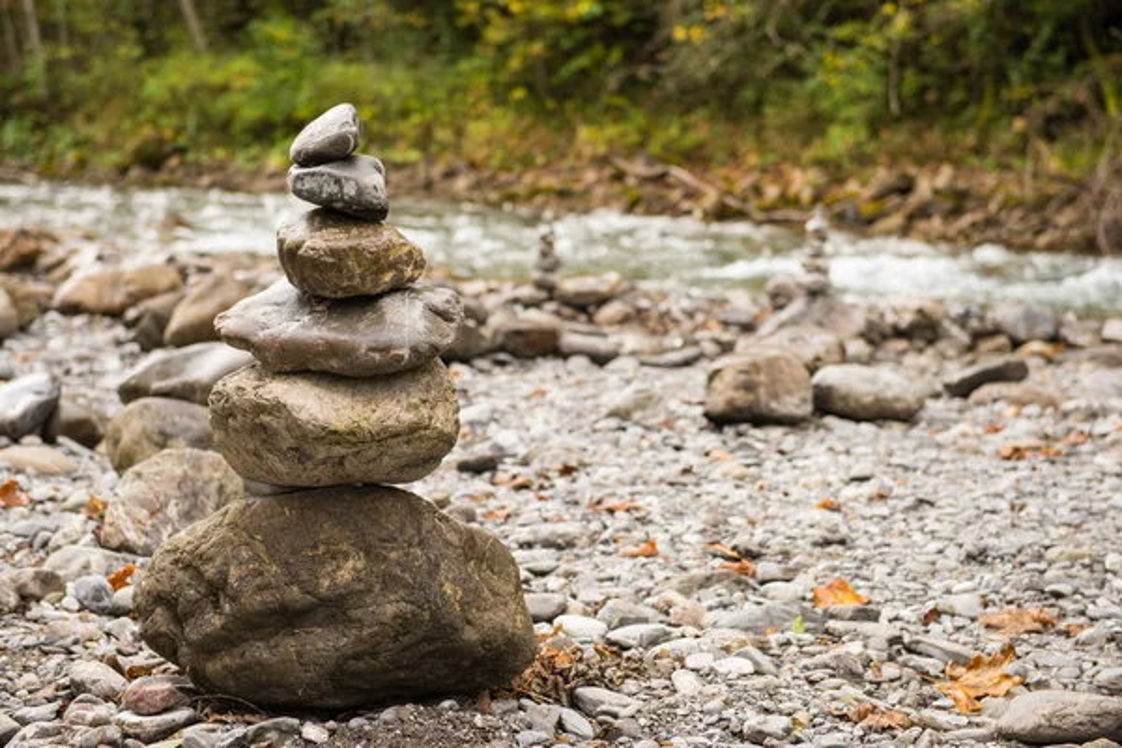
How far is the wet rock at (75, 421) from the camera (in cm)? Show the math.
Edges: (49, 418), (103, 432)
Real size: about 31.9 cm
Apparent size = sqrt((103 - 49)^2 + (432 - 418)^2) = 56 px
Focal length: about 1170 px
Depth = focal length * real size / apparent size = 1170 * 31.9 / 56 = 666.5 cm
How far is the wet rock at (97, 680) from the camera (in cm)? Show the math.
Edges: (67, 672), (126, 686)
Real size: about 18.9 cm
Apparent size = sqrt((126 - 67)^2 + (686 - 672)^2) = 61 px
Depth = focal length * real size / apparent size = 1170 * 18.9 / 61 = 362.5 cm
